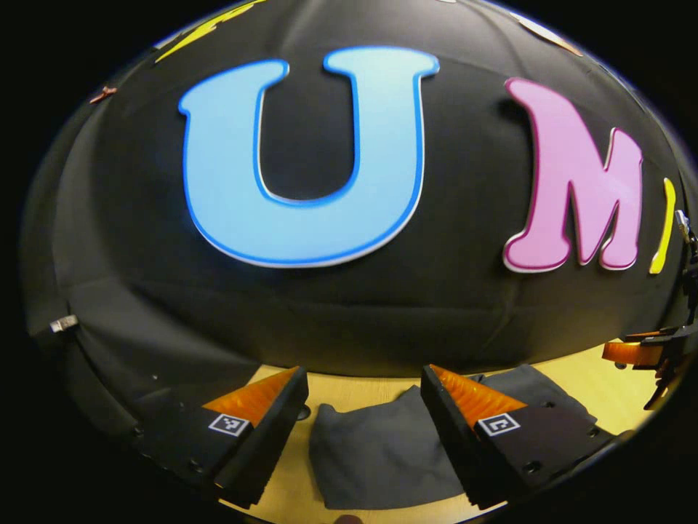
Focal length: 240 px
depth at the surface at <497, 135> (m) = 0.184
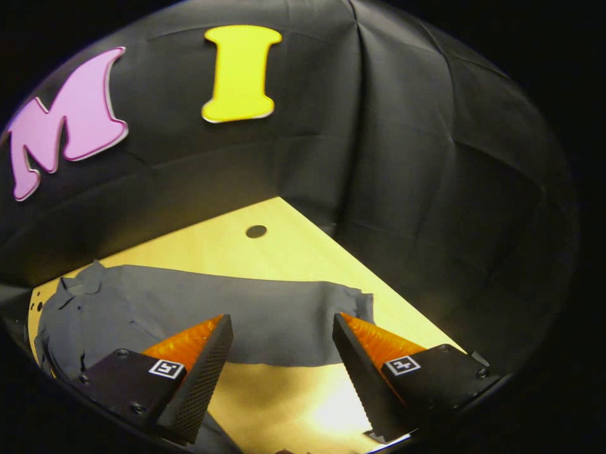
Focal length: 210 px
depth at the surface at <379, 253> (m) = 0.659
